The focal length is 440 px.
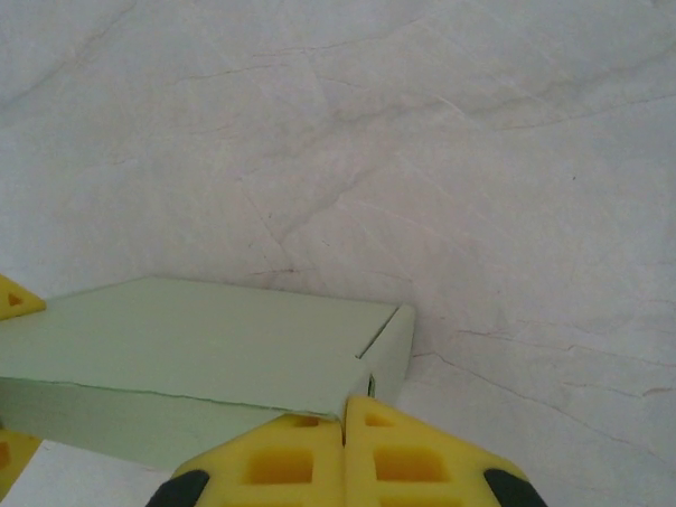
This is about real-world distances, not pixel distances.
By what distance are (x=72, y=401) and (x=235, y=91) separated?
0.183 meters

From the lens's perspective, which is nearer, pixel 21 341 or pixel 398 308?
pixel 21 341

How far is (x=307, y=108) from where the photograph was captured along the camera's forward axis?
23.1 centimetres

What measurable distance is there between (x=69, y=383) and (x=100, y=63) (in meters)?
0.230

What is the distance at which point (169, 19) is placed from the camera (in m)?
0.253

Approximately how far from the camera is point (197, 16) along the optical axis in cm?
24.9

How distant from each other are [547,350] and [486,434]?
0.049 m

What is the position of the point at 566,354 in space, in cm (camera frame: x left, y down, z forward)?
(-10.3, 4.6, 19.7)

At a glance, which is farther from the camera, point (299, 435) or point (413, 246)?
point (413, 246)

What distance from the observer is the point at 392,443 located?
71mm

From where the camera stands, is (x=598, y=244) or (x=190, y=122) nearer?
(x=598, y=244)

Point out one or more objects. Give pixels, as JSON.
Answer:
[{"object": "box", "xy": [198, 345]}]

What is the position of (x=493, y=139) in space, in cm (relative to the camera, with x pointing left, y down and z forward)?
(-7.3, -5.4, 20.8)

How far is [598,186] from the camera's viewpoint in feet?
0.643

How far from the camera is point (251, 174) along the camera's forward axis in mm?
238

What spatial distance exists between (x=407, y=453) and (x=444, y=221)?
15.4 cm

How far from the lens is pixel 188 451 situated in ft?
0.343

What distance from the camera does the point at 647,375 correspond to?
7.45 inches
